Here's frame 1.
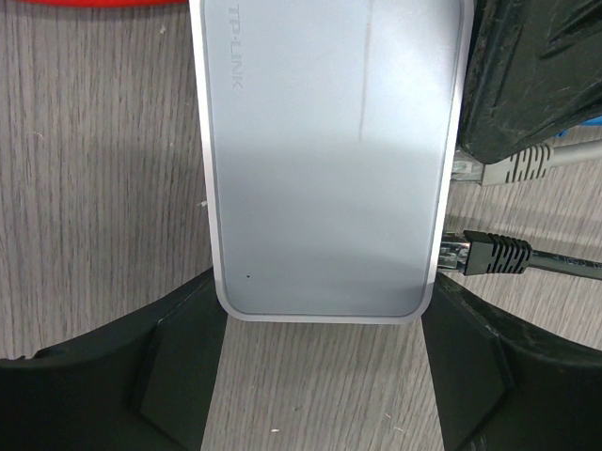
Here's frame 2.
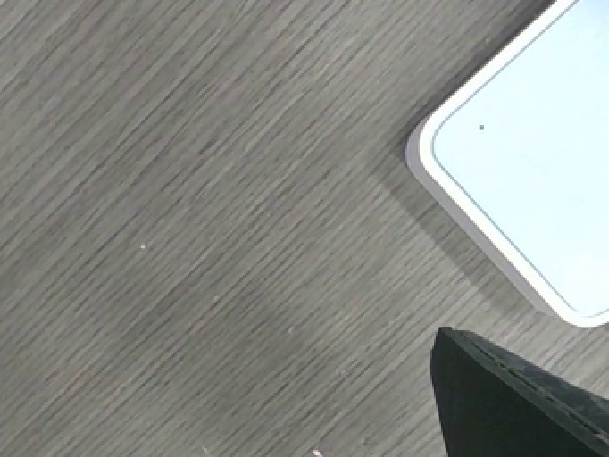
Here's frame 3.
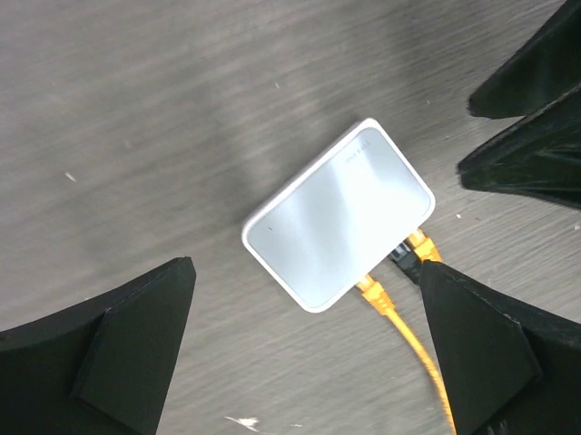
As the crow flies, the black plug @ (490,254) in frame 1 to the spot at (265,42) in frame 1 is 94 mm.
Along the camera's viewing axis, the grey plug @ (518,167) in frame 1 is 126 mm out.
